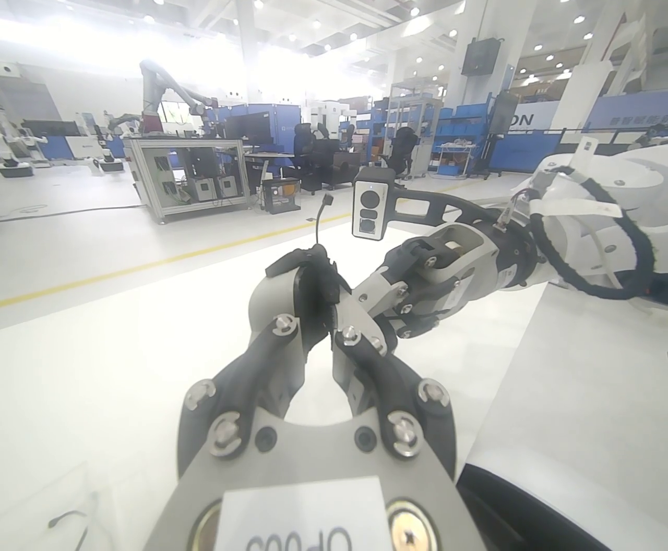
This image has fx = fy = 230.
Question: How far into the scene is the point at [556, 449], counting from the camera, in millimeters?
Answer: That's 805 mm.

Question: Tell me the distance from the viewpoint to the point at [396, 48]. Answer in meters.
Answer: Its depth is about 5.781 m.

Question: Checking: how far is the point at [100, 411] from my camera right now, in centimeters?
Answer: Depth: 27.5 cm.

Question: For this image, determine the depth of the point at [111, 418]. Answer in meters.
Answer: About 0.269 m from the camera.

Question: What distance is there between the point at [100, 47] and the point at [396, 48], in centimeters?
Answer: About 653.3 cm apart.

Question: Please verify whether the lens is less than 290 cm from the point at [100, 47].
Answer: No.

